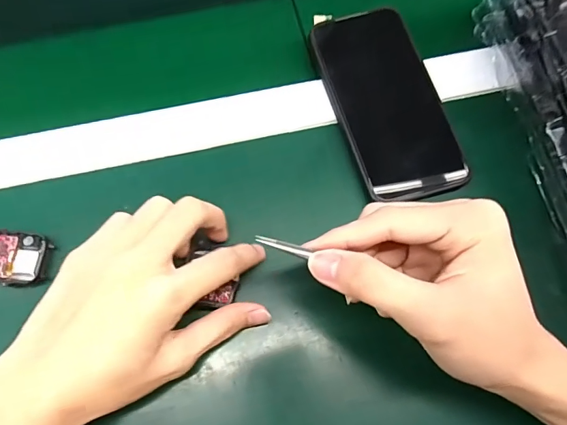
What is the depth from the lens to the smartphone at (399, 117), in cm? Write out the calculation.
Edges: (349, 15), (425, 197)
Physical size parallel to the image plane ≈ 15.3 cm
Size in the image = √((425 - 349)² + (197 - 15)²) = 197 px
Focal length ≈ 420 px
Depth = focal length · physical size / size in the image = 420 · 15.3 / 197 = 32.6 cm
